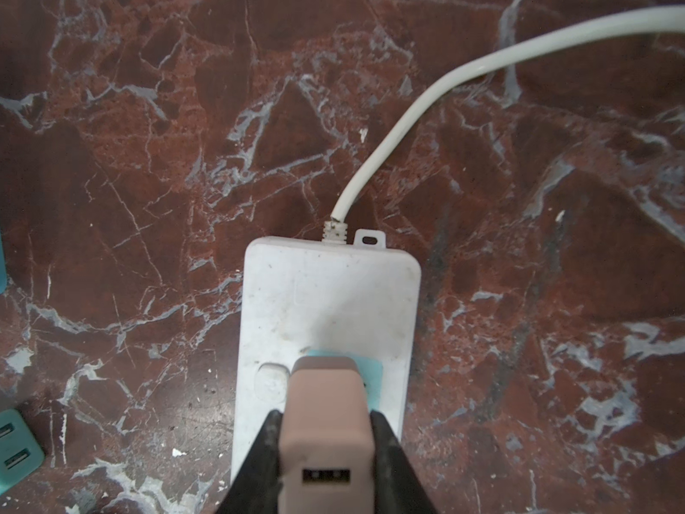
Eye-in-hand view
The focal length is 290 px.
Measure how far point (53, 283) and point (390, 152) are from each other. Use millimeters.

215 millimeters

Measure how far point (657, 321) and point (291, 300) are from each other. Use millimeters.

174 millimeters

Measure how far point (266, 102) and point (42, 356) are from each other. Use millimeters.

206 millimeters

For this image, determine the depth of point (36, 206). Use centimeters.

16.5 centimeters

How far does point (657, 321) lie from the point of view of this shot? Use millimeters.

149 millimeters

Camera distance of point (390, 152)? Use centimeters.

15.0 centimeters

